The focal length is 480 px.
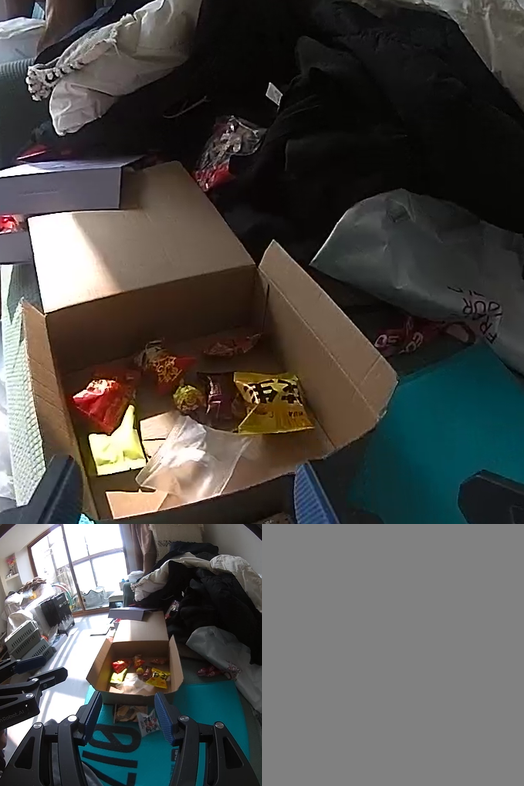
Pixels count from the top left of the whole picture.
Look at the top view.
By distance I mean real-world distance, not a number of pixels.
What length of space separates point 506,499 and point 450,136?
0.407m

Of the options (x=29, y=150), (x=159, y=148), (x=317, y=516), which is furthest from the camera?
(x=29, y=150)

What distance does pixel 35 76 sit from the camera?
2.284 ft

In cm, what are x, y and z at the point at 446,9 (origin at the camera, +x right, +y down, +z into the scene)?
(22.9, -30.7, 48.1)

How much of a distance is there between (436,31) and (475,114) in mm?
167

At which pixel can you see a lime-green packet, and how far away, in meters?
(118, 450), 0.381 meters

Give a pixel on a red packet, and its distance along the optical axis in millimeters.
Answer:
(104, 399), 407 millimeters

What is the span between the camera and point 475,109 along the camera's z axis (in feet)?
1.386

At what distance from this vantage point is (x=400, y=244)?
1.712 feet

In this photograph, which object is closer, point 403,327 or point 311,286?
point 311,286

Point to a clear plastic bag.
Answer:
(195, 465)

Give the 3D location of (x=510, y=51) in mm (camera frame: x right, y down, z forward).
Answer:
(295, -254, 461)

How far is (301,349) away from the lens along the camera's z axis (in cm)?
45.8

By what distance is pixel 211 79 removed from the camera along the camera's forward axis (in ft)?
2.132

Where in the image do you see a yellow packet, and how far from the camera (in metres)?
(274, 402), 0.424 metres

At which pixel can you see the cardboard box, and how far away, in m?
[187, 278], 0.485 m

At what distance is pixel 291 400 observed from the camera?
431 millimetres

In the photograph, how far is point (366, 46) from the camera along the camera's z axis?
0.478 metres

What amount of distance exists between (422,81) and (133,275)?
355 millimetres

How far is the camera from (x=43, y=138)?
0.746 metres

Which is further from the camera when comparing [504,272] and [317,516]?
[504,272]

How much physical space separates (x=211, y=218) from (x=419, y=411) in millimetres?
326
